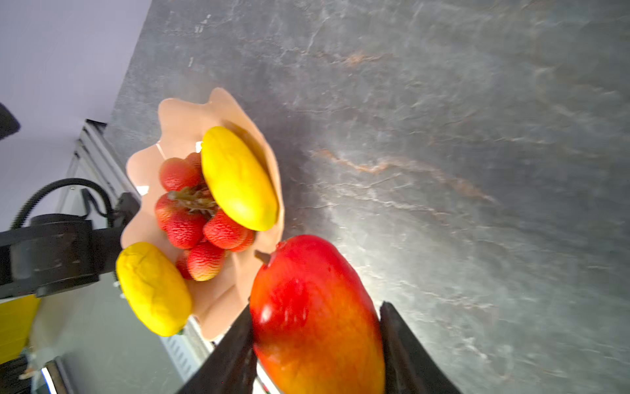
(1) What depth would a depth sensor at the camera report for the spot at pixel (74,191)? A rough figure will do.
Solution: 498 mm
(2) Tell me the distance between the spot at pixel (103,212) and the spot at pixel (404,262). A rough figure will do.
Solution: 526 mm
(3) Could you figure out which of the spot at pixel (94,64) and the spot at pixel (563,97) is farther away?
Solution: the spot at pixel (94,64)
